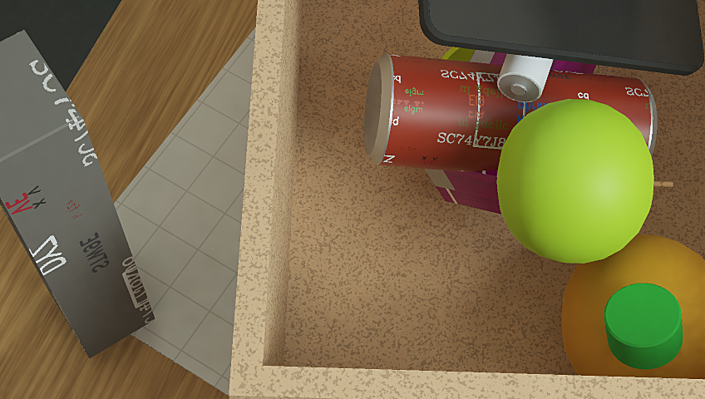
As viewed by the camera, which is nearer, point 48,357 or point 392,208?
point 48,357

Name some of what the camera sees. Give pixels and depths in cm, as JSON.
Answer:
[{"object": "box", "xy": [64, 203], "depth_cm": 44.4}]

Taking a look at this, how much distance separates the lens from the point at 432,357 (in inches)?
22.85

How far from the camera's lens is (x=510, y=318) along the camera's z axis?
591 mm

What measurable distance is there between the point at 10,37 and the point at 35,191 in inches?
2.22

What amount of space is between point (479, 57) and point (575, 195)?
0.453 ft

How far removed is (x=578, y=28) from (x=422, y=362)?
18.0 cm

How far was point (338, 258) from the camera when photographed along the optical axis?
60.3 centimetres

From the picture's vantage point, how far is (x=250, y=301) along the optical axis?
41.3 centimetres

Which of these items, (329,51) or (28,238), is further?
(329,51)

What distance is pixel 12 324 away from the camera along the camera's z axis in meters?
0.586

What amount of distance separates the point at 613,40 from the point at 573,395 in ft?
0.655

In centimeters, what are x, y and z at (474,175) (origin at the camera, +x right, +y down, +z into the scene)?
(5.9, -1.1, 55.9)

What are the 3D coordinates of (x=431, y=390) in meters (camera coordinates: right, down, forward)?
(0.027, 0.066, 0.400)

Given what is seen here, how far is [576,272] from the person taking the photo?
547 millimetres

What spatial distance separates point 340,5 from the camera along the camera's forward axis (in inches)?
26.56

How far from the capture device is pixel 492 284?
1.965 feet

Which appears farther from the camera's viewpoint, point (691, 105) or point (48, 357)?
point (691, 105)
